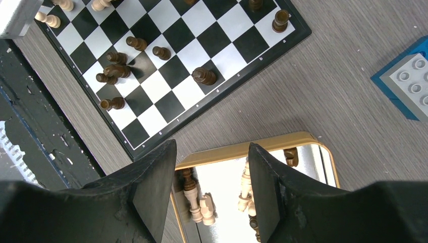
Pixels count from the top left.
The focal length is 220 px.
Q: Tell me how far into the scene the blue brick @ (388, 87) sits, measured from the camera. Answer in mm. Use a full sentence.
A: In this image, the depth of the blue brick @ (388, 87) is roughly 232 millimetres.
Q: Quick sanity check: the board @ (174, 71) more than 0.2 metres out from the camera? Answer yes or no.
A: Yes
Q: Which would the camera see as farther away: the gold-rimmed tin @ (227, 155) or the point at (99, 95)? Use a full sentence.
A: Of the gold-rimmed tin @ (227, 155) and the point at (99, 95), the one with the larger depth is the point at (99, 95).
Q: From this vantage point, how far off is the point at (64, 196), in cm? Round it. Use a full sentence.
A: Relative to the camera, the point at (64, 196) sits at a depth of 4 centimetres.
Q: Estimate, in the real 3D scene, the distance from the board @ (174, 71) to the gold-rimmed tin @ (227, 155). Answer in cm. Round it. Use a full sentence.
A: Measured in 3D, the distance from the board @ (174, 71) to the gold-rimmed tin @ (227, 155) is 12 centimetres.
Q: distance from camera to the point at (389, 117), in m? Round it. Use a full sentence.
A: The z-distance from the camera to the point at (389, 117) is 0.25 metres.
